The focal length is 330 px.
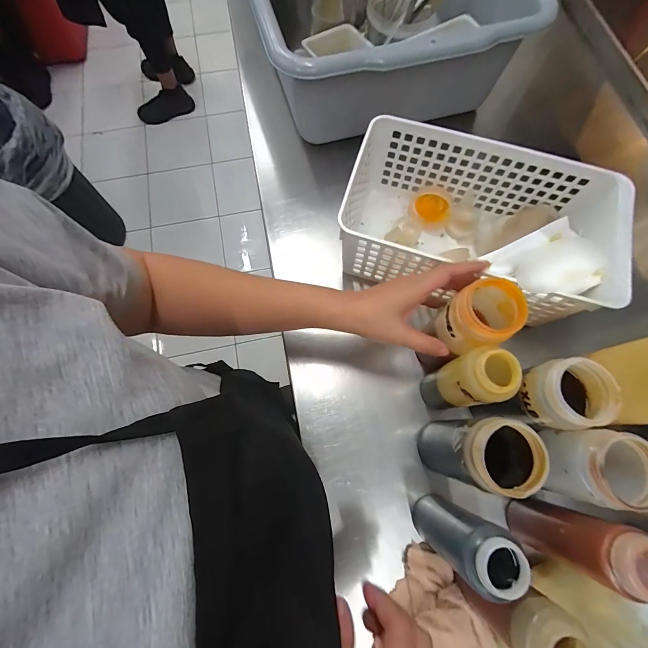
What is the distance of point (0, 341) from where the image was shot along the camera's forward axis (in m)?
0.134

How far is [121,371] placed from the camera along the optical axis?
6.11 inches

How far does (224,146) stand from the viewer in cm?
168.8

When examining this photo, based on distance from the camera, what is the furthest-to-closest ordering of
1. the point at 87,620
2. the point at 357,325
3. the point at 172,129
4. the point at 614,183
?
the point at 172,129 > the point at 614,183 > the point at 357,325 > the point at 87,620

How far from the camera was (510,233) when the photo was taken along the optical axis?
1.444 ft

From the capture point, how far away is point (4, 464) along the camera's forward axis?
0.117 metres

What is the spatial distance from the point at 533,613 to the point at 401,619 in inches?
3.90

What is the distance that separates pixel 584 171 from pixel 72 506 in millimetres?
524

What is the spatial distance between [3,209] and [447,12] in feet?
2.265

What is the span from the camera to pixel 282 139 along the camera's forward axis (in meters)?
0.990

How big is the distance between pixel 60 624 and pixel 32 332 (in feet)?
0.368

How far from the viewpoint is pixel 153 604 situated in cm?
13.8

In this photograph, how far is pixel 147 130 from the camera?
1766 mm

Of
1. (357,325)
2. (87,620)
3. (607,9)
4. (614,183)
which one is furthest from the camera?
(607,9)

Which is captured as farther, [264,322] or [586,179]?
[586,179]

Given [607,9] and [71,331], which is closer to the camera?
[71,331]

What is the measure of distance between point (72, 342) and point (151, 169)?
190.5 centimetres

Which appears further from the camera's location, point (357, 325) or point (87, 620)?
point (357, 325)

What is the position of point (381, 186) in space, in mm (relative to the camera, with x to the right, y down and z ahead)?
(84, -200, 480)

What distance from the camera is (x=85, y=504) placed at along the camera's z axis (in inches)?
5.16

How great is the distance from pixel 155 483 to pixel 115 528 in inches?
0.82

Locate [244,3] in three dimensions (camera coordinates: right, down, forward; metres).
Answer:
(-0.167, -0.677, 0.699)

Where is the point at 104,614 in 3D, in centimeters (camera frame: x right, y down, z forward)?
(-8.5, 11.2, 12.9)
